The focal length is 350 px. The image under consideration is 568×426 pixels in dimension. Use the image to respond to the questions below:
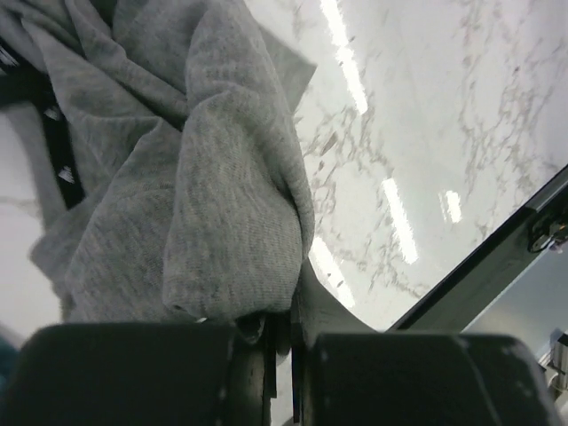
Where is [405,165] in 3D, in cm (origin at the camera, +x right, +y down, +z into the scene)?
(13.1, -5.5, 39.0)

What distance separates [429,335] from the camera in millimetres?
33

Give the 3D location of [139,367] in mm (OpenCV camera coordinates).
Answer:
(-14, 14, 31)

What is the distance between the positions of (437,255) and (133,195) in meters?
0.437

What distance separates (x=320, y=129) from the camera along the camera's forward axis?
319 millimetres

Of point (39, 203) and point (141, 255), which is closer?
point (141, 255)

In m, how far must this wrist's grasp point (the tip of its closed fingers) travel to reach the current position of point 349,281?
0.282

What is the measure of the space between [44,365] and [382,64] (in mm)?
351

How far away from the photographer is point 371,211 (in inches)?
15.40

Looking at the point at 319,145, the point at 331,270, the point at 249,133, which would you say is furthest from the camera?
the point at 331,270

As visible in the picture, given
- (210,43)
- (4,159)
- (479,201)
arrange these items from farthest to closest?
(479,201), (4,159), (210,43)

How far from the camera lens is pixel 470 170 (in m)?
0.453

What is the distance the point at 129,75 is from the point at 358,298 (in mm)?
349

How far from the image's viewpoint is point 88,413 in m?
0.029

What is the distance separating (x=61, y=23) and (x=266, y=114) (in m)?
0.166

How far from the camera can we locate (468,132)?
42.3 cm

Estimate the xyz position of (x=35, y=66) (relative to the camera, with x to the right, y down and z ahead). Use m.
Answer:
(-0.149, -0.087, 0.202)

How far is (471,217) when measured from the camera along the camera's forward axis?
0.495m

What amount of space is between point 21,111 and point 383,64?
0.952 ft

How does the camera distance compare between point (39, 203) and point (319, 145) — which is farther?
point (319, 145)

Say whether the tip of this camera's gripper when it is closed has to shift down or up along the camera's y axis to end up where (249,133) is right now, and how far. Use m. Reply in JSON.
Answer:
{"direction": "up", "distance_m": 0.047}

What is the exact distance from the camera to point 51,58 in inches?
7.57

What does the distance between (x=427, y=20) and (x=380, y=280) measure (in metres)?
0.295

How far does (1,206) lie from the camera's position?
22.3 cm

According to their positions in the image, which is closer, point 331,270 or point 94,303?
point 94,303

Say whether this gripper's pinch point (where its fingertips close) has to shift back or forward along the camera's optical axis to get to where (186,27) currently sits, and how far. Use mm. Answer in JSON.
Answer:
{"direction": "forward", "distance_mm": 39}

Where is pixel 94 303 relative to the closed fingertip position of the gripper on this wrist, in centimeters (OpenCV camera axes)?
(-8.7, 2.2, 0.7)
